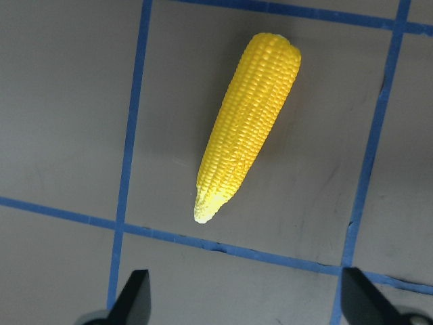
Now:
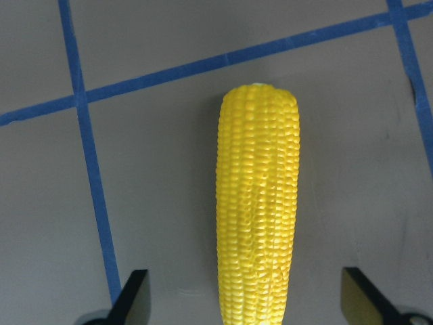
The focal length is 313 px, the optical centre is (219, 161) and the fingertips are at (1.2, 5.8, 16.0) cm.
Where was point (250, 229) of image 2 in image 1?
[236, 130]
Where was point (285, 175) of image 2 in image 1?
[272, 105]
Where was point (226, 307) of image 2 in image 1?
[202, 173]
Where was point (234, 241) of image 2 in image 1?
[223, 133]
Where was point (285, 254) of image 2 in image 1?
[251, 154]
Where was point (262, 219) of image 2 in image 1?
[246, 126]
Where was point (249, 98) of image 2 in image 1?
[270, 44]
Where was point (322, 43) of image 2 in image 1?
[339, 24]
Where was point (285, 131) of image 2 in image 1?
[284, 75]
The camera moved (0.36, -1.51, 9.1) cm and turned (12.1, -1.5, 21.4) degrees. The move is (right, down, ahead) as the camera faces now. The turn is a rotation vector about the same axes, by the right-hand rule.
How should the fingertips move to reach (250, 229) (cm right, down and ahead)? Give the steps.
In image 1: (236, 130)
Lens distortion: small
Corrected for the turn = (236, 130) rotated by (-12.1, 1.5, -21.4) degrees = (244, 189)
Shift in y = 189 - 229 = -40 px
Pixels from centre = 189 - 161 = 28 px
Depth = (focal length * move down - pixels from centre * move ahead) / shift = (313 * (-1.51) - 28 * 9.1) / (-40) = (-472.63 - 254.8) / (-40) = -727.43 / (-40) = 18.2 cm
Right of the camera = (x - centre x) * depth / focal length = (250 - 219) * 18.2 / 313 = 1.8 cm
Down from the camera = (y - centre y) * depth / focal length = (229 - 161) * 18.2 / 313 = 4.0 cm
From the fingertips = (right, down, depth) - fingertips = (1.8, 4.0, 18.2) - (1.2, 5.8, 16.0) = (0.6, -1.8, 2.2) cm
Between the fingers? no
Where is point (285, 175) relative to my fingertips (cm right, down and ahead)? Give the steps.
In image 1: (272, 105)
Lens distortion: small
Corrected for the turn = (272, 105) rotated by (-12.1, 1.5, -21.4) degrees = (267, 153)
Shift in y = 153 - 175 = -22 px
Pixels from centre = 153 - 161 = -8 px
Depth = (focal length * move down - pixels from centre * move ahead) / shift = (313 * (-1.51) - (-8) * 9.1) / (-22) = (-472.63 - (-72.8)) / (-22) = -399.83 / (-22) = 18.2 cm
Right of the camera = (x - centre x) * depth / focal length = (285 - 219) * 18.2 / 313 = 3.8 cm
Down from the camera = (y - centre y) * depth / focal length = (175 - 161) * 18.2 / 313 = 0.8 cm
From the fingertips = (right, down, depth) - fingertips = (3.8, 0.8, 18.2) - (1.2, 5.8, 16.0) = (2.6, -5.0, 2.2) cm
Between the fingers? no
